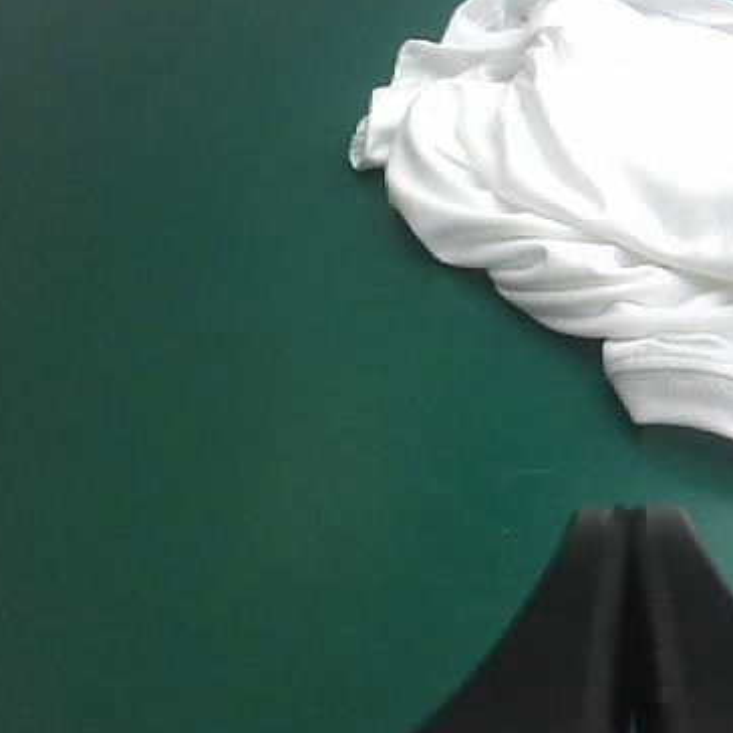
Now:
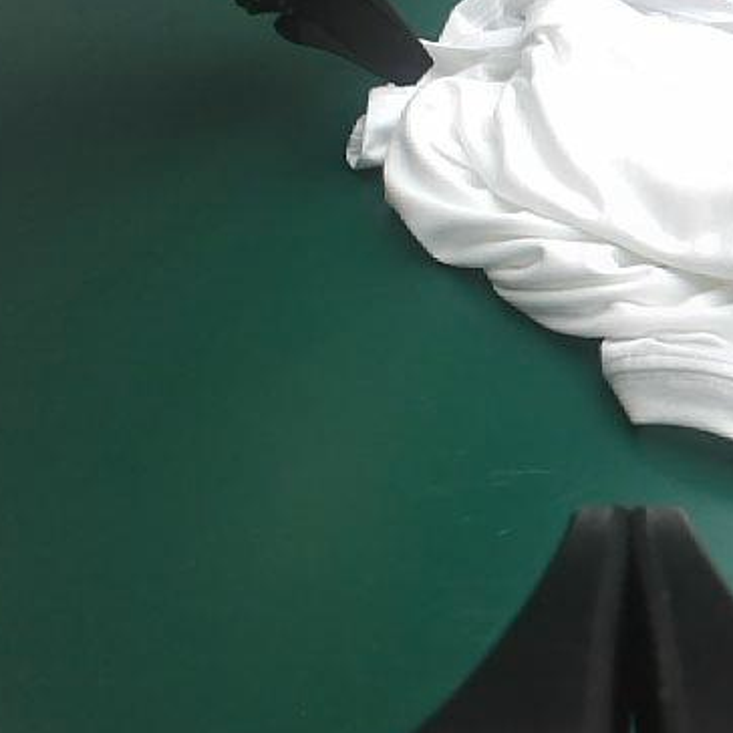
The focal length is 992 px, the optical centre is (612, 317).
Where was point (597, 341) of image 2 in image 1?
[598, 341]
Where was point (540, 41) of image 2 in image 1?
[542, 42]
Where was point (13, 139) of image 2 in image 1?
[15, 139]
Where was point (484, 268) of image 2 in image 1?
[486, 269]
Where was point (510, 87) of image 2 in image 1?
[512, 88]
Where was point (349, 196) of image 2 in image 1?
[350, 196]
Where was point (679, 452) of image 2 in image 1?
[681, 452]
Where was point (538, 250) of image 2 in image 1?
[541, 251]
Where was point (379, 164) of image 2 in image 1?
[382, 164]
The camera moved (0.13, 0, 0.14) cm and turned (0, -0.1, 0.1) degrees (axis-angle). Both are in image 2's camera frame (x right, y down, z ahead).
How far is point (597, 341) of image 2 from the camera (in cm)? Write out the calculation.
Same point in image 1: (598, 341)
Lens distortion: small
With the camera's turn undone = (598, 341) rotated by (0, 0.1, -0.1) degrees = (600, 341)
Parallax in x = 600 - 597 = 3 px, too small to triangulate
Depth ~ 40.1 cm
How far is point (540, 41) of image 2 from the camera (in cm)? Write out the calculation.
Same point in image 1: (542, 42)
Lens distortion: small
With the camera's turn undone = (542, 42) rotated by (0, 0.1, -0.1) degrees = (543, 42)
Parallax in x = 543 - 540 = 3 px, too small to triangulate
Depth ~ 53.8 cm
